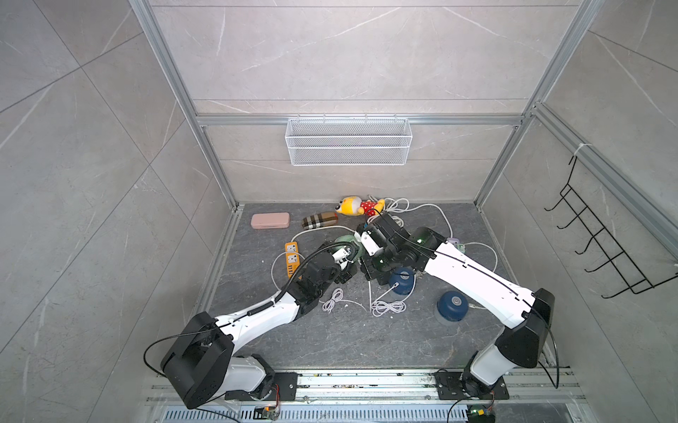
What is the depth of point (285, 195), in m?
1.256
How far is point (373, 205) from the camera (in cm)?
110.9
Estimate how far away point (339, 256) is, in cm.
72.9
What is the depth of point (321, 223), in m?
1.119
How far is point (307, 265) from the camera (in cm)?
62.2
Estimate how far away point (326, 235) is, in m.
1.107
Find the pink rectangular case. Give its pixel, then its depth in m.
(258, 220), 1.148 m
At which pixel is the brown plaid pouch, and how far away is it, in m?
(325, 219), 1.125 m
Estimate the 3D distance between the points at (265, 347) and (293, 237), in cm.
43.6
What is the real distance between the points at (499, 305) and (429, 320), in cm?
47.0
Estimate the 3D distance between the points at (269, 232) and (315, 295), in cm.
56.1
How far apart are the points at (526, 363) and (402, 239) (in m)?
0.311
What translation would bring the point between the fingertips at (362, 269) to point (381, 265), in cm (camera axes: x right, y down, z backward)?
4.1, -3.1, 12.5
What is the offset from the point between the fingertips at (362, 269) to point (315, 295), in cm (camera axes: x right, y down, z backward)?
-12.4, 4.5, 11.7
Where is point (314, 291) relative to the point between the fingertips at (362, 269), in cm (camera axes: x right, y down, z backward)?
-12.6, 3.5, 12.0
